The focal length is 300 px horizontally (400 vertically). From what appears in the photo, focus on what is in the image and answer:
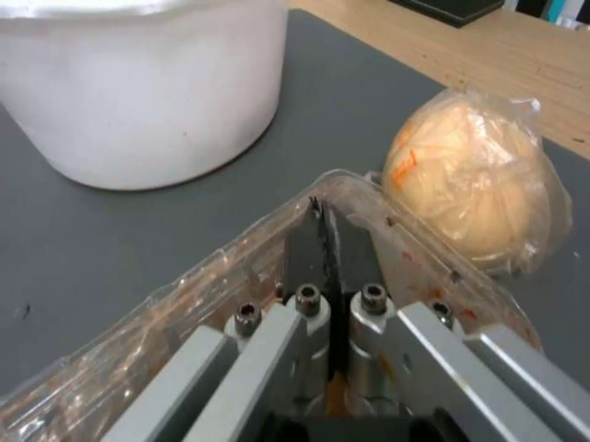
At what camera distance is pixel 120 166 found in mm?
182

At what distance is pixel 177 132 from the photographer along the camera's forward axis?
0.174 metres

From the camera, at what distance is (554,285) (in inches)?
6.27

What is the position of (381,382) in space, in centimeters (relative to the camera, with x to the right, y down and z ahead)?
(2.7, 3.9, 9.4)

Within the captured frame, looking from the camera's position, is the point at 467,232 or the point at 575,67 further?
the point at 575,67

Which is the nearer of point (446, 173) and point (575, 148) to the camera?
point (446, 173)

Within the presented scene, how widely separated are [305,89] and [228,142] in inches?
3.98

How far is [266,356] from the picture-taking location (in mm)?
72

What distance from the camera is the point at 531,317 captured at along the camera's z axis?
0.483ft

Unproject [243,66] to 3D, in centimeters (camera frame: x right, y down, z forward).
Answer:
(-3.2, -7.0, 18.0)

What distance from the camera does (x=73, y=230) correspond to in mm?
195

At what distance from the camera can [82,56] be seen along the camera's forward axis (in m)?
0.131

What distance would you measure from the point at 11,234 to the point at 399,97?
0.997ft

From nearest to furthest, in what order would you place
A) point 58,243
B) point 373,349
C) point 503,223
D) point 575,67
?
point 373,349 → point 503,223 → point 58,243 → point 575,67

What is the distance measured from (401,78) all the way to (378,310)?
241 millimetres

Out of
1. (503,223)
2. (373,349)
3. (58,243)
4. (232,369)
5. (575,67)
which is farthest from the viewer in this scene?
(575,67)

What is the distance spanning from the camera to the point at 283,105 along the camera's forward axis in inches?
10.17

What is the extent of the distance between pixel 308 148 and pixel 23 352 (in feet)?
0.630

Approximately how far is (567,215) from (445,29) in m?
0.257

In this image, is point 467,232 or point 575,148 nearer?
point 467,232

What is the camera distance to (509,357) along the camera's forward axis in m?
0.073

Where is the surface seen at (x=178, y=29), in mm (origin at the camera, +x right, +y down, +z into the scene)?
(-55, -67, 139)

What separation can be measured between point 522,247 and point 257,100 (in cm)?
16.8
